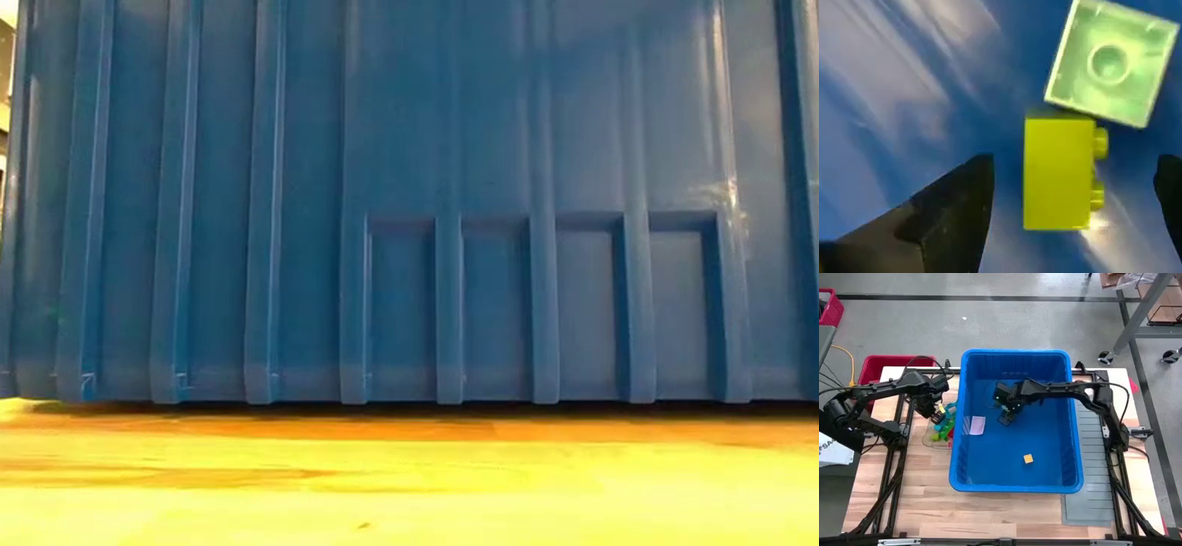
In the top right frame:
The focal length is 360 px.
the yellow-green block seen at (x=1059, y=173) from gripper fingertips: 1.4 cm.
